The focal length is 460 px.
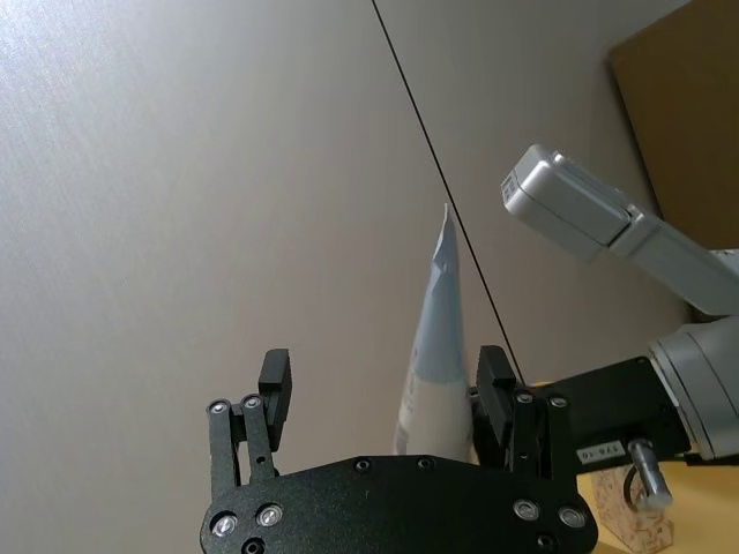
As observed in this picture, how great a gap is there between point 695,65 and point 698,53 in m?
0.016

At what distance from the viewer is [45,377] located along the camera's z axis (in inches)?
13.69

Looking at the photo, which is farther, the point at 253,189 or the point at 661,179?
the point at 661,179

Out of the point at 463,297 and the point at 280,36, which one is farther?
the point at 463,297

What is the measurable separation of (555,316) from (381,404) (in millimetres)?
314

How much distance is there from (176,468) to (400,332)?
26.0cm

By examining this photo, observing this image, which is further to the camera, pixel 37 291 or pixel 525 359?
pixel 525 359

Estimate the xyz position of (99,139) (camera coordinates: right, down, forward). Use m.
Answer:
(-0.230, -0.120, 0.386)

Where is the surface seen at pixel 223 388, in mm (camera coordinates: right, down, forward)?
(-133, 100, 414)

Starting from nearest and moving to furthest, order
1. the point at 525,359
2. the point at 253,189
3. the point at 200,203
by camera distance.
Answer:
the point at 200,203
the point at 253,189
the point at 525,359

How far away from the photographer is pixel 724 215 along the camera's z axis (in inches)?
28.86

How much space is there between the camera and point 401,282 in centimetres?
52.6

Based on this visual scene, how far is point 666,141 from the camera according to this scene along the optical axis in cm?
75.8

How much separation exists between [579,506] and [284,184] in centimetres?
41.1

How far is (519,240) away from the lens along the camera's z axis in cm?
63.1

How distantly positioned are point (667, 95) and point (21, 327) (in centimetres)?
90.8

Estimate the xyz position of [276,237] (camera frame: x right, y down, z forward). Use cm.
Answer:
(-9.2, -4.2, 45.7)

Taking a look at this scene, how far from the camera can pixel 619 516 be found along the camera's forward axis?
0.448 m

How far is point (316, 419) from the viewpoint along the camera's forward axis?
0.456 meters

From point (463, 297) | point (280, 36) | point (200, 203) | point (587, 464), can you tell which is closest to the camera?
point (587, 464)

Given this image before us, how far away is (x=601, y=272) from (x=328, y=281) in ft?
1.578

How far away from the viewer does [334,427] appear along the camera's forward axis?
46.5cm

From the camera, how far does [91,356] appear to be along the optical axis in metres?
0.365
